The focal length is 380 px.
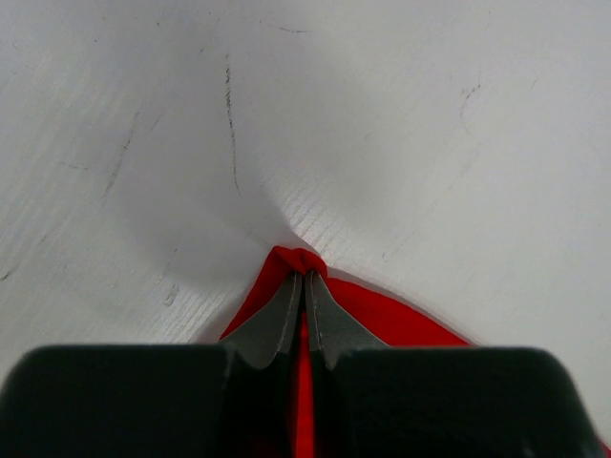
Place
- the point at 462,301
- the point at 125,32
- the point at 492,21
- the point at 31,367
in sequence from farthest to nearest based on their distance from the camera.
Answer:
the point at 462,301 > the point at 492,21 > the point at 125,32 > the point at 31,367

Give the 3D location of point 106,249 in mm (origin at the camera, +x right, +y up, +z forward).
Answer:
(-68, -5, 133)

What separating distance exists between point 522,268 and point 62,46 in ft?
0.669

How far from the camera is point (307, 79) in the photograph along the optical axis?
0.127 m

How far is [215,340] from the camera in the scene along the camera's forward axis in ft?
0.510

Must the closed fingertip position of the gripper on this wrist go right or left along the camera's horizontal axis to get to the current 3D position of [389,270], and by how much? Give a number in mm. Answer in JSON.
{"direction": "right", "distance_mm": 40}

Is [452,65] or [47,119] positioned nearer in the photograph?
[47,119]

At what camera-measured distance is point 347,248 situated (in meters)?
0.154

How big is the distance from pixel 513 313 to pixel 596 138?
0.090 metres

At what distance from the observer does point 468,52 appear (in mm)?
137

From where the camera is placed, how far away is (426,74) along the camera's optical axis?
5.35 inches

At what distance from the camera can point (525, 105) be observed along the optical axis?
14.9 centimetres

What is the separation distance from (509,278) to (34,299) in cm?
20.1

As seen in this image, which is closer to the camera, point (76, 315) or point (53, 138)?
point (53, 138)

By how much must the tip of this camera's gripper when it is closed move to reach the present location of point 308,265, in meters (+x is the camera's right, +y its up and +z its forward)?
(0.005, 0.005, 0.001)

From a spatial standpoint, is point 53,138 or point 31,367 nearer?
point 31,367

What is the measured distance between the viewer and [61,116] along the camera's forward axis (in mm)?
116

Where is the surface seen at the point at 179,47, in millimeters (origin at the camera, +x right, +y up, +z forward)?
(-37, 58, 116)

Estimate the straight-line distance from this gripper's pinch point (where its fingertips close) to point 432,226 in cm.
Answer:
6.3

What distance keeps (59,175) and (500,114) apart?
163mm

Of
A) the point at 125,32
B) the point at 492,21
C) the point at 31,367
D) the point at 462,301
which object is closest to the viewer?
the point at 31,367

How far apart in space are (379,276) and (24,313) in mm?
136

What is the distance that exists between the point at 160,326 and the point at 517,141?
164mm

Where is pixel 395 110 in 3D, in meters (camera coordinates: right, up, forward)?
(0.035, 0.046, 0.138)

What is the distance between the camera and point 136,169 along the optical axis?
126 millimetres

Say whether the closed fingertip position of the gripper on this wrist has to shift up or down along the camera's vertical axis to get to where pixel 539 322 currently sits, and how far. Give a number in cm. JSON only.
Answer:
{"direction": "down", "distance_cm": 2.9}

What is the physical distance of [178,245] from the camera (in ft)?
0.452
